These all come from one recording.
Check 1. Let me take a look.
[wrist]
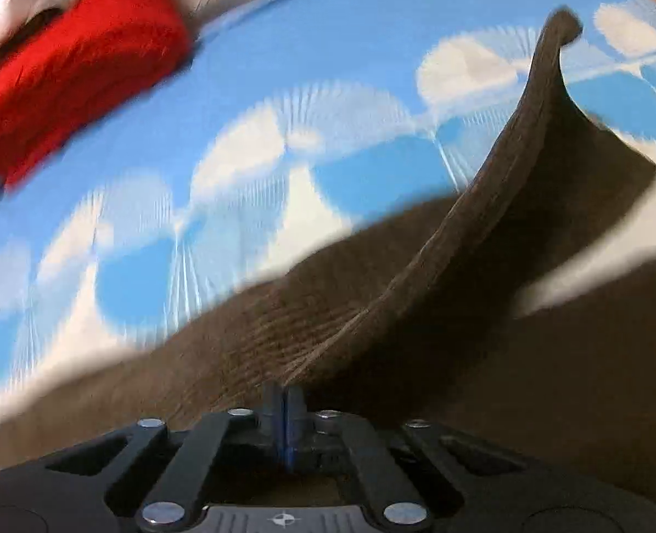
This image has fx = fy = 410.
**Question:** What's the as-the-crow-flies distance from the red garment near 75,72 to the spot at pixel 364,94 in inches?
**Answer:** 23.4 inches

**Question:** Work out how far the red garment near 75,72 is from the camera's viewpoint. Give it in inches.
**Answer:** 25.3 inches

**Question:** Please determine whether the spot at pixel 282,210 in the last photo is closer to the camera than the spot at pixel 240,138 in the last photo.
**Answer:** yes

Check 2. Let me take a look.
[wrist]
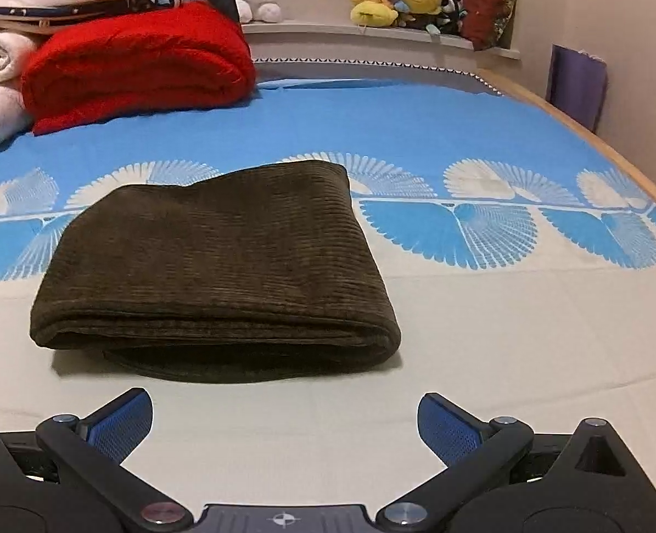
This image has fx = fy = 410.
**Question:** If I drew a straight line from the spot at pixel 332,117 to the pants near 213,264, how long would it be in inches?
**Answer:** 24.0 inches

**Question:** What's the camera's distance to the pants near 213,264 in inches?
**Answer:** 14.6 inches

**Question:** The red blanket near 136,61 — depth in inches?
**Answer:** 30.2 inches

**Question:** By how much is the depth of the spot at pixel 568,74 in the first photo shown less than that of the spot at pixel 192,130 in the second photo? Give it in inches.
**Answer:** 15.3 inches

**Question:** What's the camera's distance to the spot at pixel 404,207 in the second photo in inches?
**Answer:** 22.3 inches

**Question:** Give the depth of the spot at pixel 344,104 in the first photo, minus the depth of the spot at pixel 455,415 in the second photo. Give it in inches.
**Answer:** 15.1 inches

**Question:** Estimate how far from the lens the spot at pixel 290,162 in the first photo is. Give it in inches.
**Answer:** 17.9 inches

